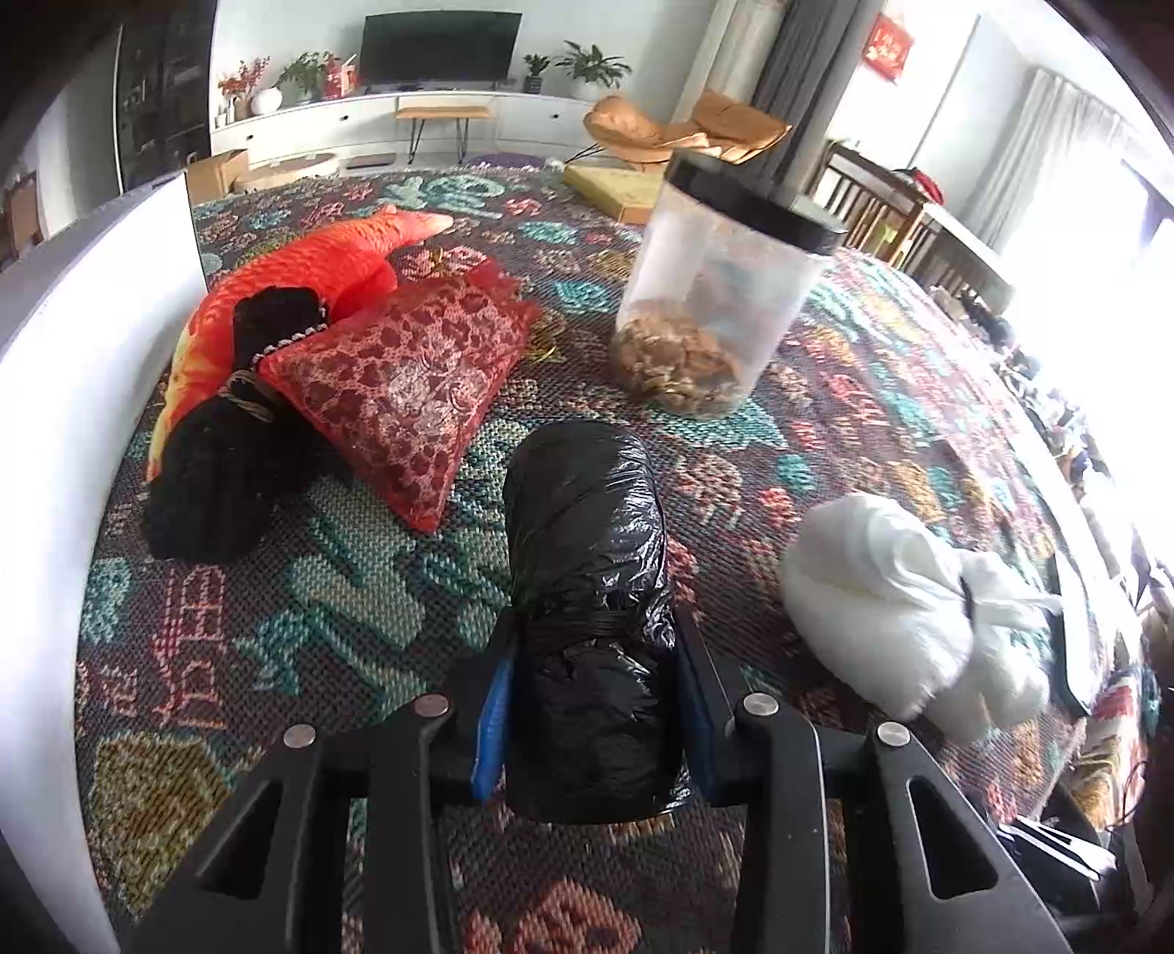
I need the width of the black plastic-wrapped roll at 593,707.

38 mm

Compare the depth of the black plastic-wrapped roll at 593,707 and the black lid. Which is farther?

The black lid

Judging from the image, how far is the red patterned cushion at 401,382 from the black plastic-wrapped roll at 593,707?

116 mm

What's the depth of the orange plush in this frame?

171 mm

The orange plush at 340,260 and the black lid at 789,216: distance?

201 mm

